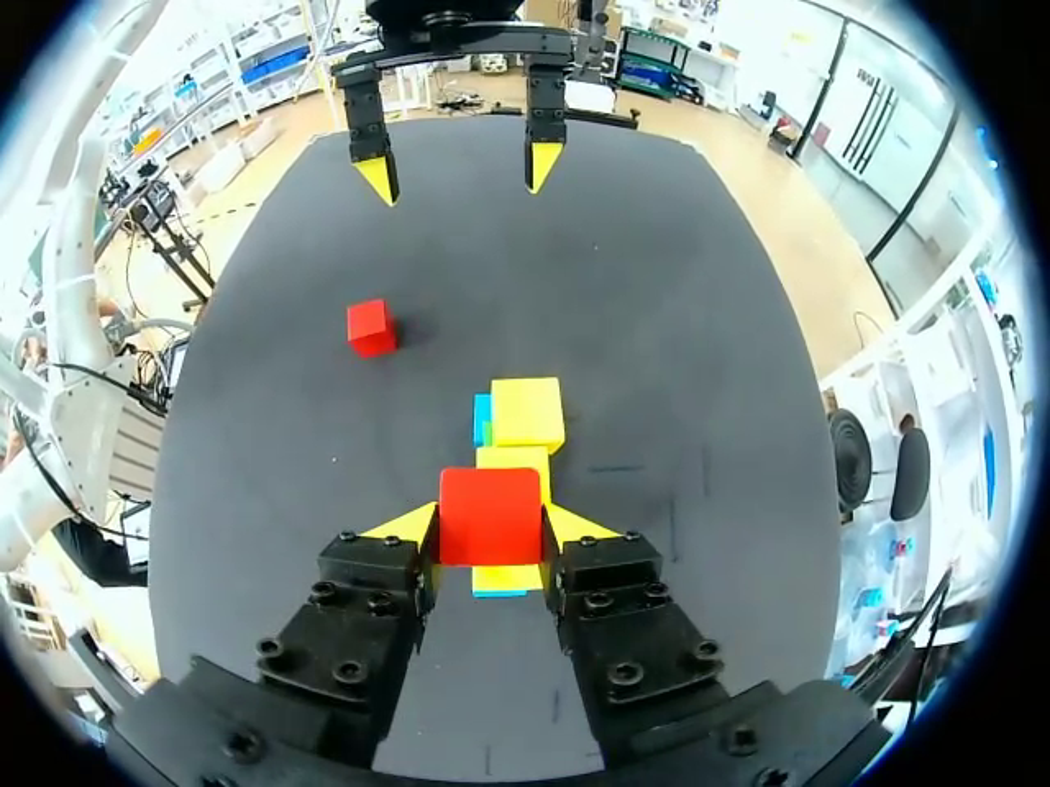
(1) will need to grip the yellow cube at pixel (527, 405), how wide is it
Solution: around 30 mm
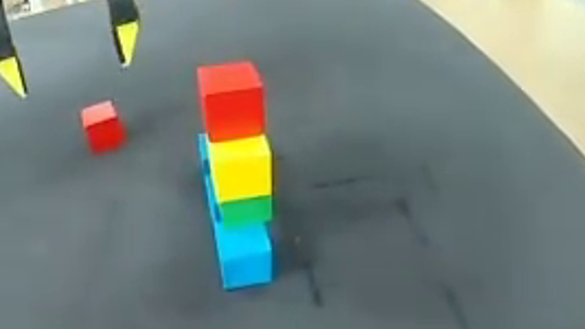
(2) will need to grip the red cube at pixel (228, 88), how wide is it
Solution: around 30 mm
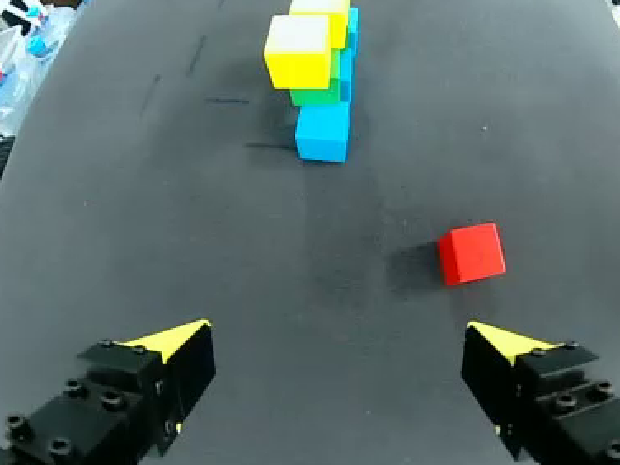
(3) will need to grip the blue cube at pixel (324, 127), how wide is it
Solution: around 32 mm
